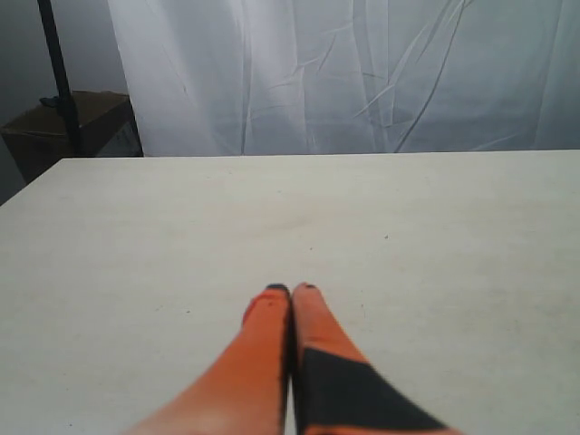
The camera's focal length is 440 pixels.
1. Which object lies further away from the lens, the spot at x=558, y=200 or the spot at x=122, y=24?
the spot at x=122, y=24
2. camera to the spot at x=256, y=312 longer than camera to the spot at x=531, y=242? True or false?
false
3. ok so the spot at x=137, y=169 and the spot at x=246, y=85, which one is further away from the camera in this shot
the spot at x=246, y=85
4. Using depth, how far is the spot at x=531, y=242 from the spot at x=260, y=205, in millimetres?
about 305 millimetres
